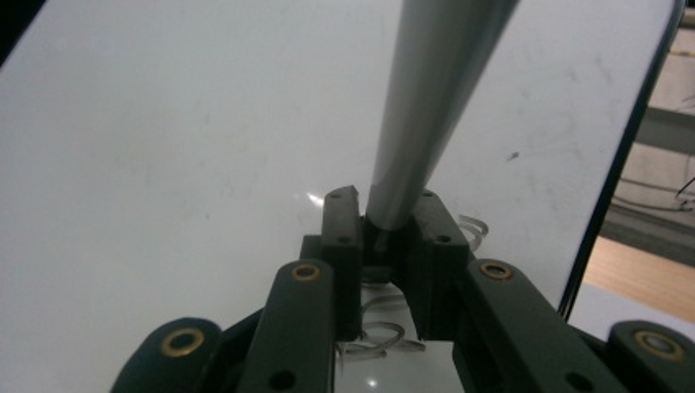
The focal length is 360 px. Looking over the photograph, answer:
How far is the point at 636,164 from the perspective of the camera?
164.4cm

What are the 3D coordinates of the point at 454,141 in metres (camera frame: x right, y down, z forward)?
(0.038, -0.019, 0.124)

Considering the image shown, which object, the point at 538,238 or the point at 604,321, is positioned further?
the point at 604,321

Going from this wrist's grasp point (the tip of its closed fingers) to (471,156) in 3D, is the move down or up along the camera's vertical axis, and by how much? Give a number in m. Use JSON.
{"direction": "up", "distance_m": 0.020}

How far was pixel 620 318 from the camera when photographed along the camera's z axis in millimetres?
257

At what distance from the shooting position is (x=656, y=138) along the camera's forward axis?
1.322 meters

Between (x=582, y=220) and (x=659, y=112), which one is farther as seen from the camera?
(x=659, y=112)

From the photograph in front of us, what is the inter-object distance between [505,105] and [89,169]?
0.211 metres

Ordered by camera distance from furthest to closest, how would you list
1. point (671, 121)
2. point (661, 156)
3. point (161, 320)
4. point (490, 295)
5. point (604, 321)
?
1. point (661, 156)
2. point (671, 121)
3. point (604, 321)
4. point (161, 320)
5. point (490, 295)

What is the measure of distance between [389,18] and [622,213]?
167.4 centimetres

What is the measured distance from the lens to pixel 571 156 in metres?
0.109

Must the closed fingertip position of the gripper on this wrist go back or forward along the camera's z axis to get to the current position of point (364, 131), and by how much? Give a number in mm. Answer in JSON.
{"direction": "forward", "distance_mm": 26}

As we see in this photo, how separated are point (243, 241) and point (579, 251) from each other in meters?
0.116

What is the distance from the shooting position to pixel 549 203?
10.7cm

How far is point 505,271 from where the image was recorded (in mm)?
71

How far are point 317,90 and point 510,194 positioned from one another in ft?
0.290

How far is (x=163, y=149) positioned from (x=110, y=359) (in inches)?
3.82

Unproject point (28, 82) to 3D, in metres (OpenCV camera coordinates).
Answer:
(-0.226, -0.081, 0.252)

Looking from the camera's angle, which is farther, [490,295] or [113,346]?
[113,346]

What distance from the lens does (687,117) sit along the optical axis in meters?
1.244

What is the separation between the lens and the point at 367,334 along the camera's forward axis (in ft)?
0.377

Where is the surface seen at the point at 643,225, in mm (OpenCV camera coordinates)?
(1147, 113, 1367)

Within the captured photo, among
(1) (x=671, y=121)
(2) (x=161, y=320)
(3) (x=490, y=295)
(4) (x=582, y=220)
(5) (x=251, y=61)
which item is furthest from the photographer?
(1) (x=671, y=121)

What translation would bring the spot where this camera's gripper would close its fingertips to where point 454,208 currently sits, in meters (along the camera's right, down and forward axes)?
(0.027, -0.002, 0.005)

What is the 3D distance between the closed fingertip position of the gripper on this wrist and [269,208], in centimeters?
5.1

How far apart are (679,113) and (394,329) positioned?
1659mm

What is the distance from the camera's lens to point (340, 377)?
0.373 ft
